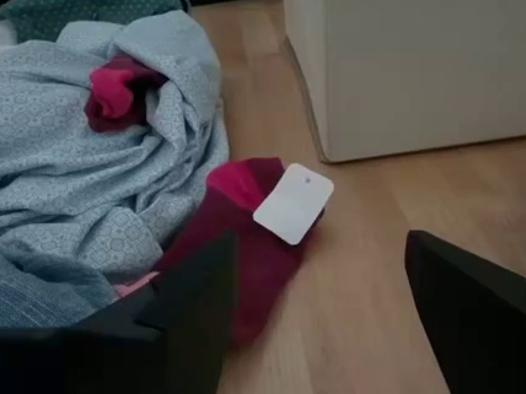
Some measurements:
From the tips of the fingers, how far forward along the approach axis is the white tag near column 291, row 204 (m)? Roughly is fine. Answer in JSON.
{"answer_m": 0.14}
